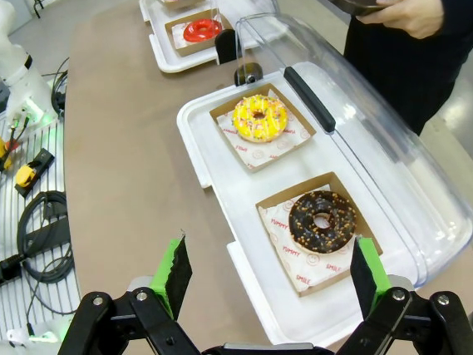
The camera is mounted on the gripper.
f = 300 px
From the lens, the red-glazed donut at <201, 30> is about 25.9 in away.
The chocolate donut at <322, 203> measures 3.6 in across.
Width-wise, the yellow sprinkled donut at <260, 115> comes in at 3.6 in.
